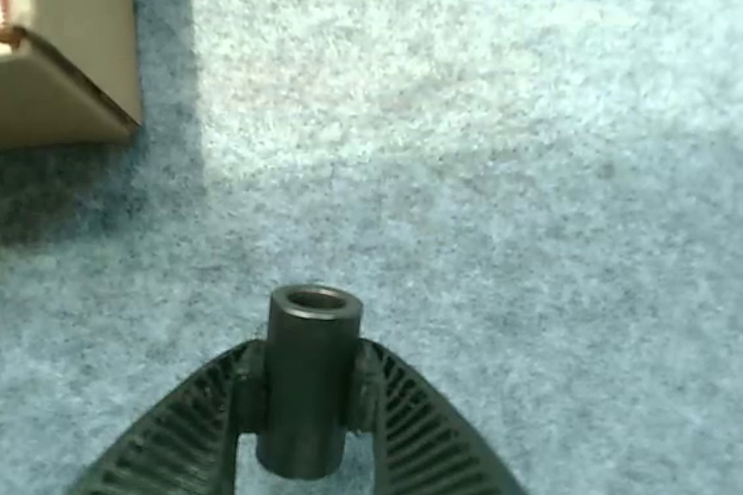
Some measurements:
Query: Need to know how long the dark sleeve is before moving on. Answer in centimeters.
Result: Approximately 3.9 cm.
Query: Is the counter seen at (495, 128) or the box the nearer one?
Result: The box.
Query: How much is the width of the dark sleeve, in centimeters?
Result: Approximately 1.7 cm.
